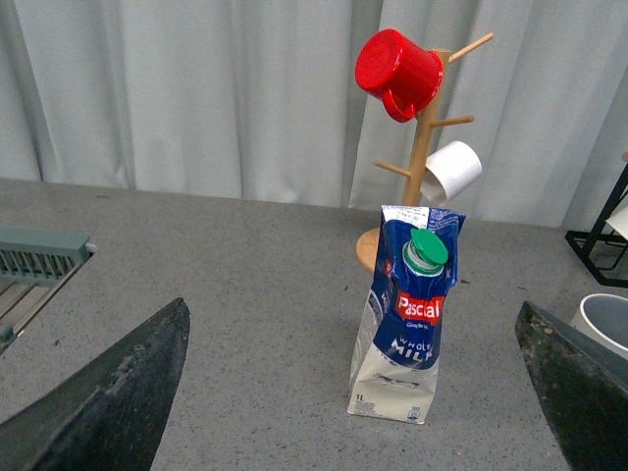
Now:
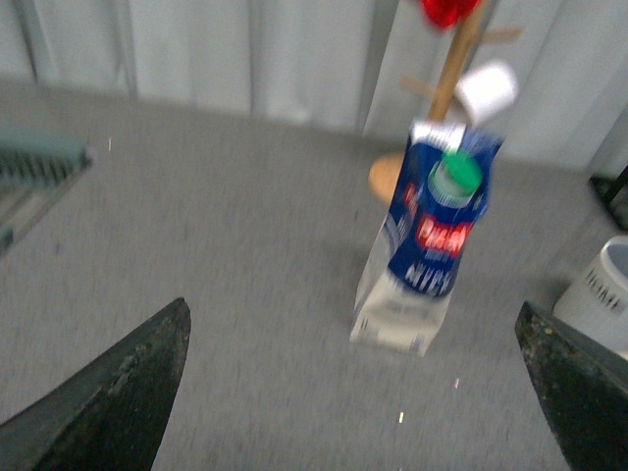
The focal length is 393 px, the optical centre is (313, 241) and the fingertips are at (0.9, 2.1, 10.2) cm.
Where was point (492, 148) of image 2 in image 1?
[455, 225]
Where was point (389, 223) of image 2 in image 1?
[372, 297]
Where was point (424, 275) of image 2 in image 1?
[408, 346]
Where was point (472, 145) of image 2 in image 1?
[438, 223]
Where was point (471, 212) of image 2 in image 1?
[442, 285]
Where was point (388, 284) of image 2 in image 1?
[376, 355]
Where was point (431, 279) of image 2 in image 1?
[414, 350]
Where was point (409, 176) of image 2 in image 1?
[385, 253]
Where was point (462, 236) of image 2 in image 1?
[437, 309]
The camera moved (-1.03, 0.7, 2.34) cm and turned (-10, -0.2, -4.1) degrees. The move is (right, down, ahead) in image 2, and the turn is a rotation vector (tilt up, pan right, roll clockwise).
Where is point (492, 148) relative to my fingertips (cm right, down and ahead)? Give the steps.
In image 1: (455, 225)
Lens distortion: small
With the camera's turn undone = (455, 225) rotated by (10, 0.2, 4.1) degrees = (463, 166)
Parallax in x = 463 - 492 = -29 px
Pixels from centre = 463 - 313 = 150 px
Depth = (focal length · move right - pixels from centre · move ahead) / parallax = (393 · (-1.03) - 150 · 2.34) / (-29) = (-404.79 - 351) / (-29) = -755.79 / (-29) = 26.1 cm
Right of the camera = (x - centre x) · depth / focal length = (492 - 313) · 26.1 / 393 = 11.9 cm
Down from the camera = (y - centre y) · depth / focal length = (148 - 241) · 26.1 / 393 = -6.2 cm
Offset = (right, down, depth) - fingertips = (11.9, -6.2, 26.1) - (0.9, 2.1, 10.2) = (11.0, -8.3, 15.9) cm
Between the fingers? no
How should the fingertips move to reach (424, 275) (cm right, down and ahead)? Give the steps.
In image 1: (408, 346)
Lens distortion: small
With the camera's turn undone = (408, 346) rotated by (10, 0.2, 4.1) degrees = (401, 281)
Parallax in x = 401 - 424 = -23 px
Pixels from centre = 401 - 313 = 88 px
Depth = (focal length · move right - pixels from centre · move ahead) / parallax = (393 · (-1.03) - 88 · 2.34) / (-23) = (-404.79 - 205.92) / (-23) = -610.71 / (-23) = 26.6 cm
Right of the camera = (x - centre x) · depth / focal length = (424 - 313) · 26.6 / 393 = 7.5 cm
Down from the camera = (y - centre y) · depth / focal length = (275 - 241) · 26.6 / 393 = 2.3 cm
Offset = (right, down, depth) - fingertips = (7.5, 2.3, 26.6) - (0.9, 2.1, 10.2) = (6.6, 0.2, 16.4) cm
Between the fingers? no
